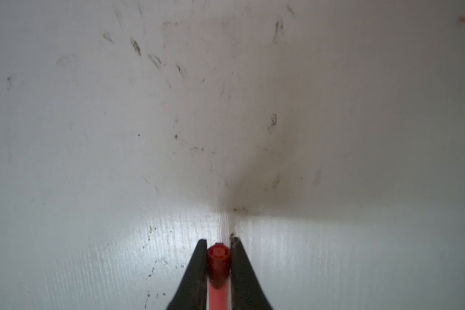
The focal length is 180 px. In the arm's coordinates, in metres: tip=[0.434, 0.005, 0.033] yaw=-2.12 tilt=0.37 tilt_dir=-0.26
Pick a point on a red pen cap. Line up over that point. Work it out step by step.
Red pen cap: pixel (218, 252)
Where the gripper would land: (220, 225)
Gap right in the picture ≈ 0.002 m
Gap up in the picture ≈ 0.008 m, after correcting for the viewing angle (in raw pixels, the point is below the landing spot)
Picture right, in the arm's axes = (cos(yaw), sin(yaw)) = (cos(-2.12), sin(-2.12)) = (-0.522, -0.853)
Picture up, in the arm's axes = (-sin(yaw), cos(yaw)) = (0.853, -0.522)
Move = gap right × picture right + gap up × picture up = 0.002 × (-0.522, -0.853) + 0.008 × (0.853, -0.522) = (0.006, -0.006) m
Goal = tip + move = (0.434, 0.005) + (0.006, -0.006) = (0.440, -0.001) m
Length of the move = √(0.006² + (-0.006)²) = 0.008 m
Lined up already (within 0.02 m)? 0.008 < 0.02, so yes
